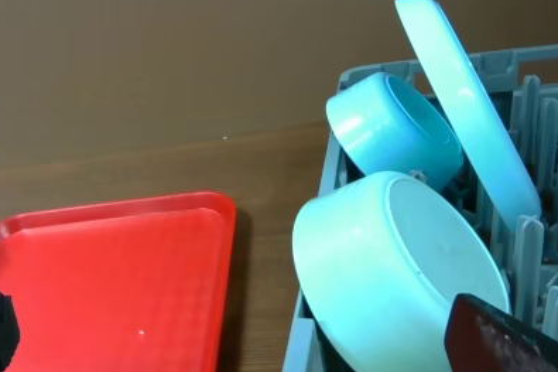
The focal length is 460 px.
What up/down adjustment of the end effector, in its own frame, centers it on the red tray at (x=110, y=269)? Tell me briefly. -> The gripper should go 20.8 cm down.
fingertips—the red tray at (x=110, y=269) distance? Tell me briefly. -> It measures 35.4 cm.
